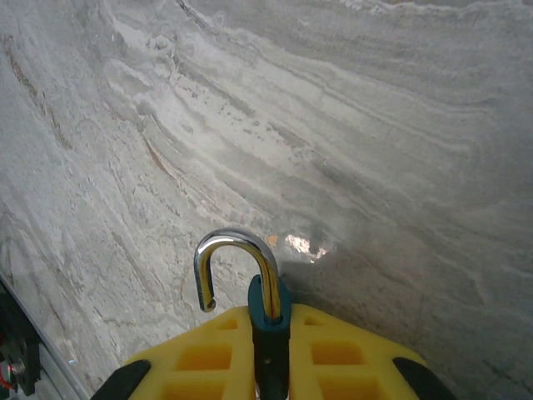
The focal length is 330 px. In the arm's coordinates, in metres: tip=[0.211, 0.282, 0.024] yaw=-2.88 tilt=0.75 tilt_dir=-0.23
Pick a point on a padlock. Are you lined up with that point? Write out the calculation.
Padlock: pixel (269, 303)
Where the gripper would land if lowered vertically: (292, 310)
Offset right in the picture ≈ 0.005 m, after correcting for the viewing angle (in raw pixels, the point is left of the landing spot)
Offset up in the picture ≈ 0.010 m
Picture right, in the arm's axes = (cos(yaw), sin(yaw)) = (cos(-2.88), sin(-2.88)) = (-0.966, -0.259)
Picture up, in the arm's axes = (-sin(yaw), cos(yaw)) = (0.259, -0.966)
Move = offset right × picture right + offset up × picture up = 0.005 × (-0.966, -0.259) + 0.010 × (0.259, -0.966) = (-0.002, -0.011) m
Goal = tip + move = (0.211, 0.282) + (-0.002, -0.011) = (0.209, 0.271) m
Distance to move = √((-0.002)² + (-0.011)²) = 0.011 m
Lined up (within 0.02 m)? 0.011 < 0.02, so yes
